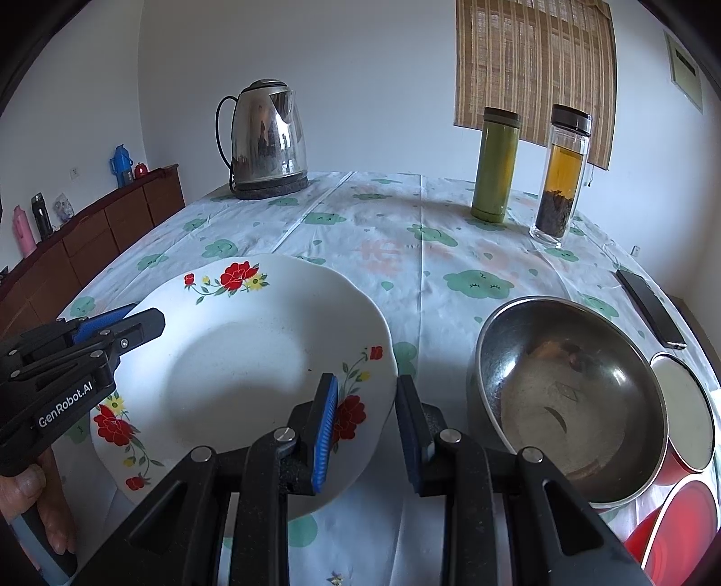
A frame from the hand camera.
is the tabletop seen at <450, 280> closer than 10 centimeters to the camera nope
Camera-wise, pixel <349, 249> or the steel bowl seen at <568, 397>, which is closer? the steel bowl seen at <568, 397>
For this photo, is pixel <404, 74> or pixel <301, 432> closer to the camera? pixel <301, 432>
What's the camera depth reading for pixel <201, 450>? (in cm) about 6.3 centimeters
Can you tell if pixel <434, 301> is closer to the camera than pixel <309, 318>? nope
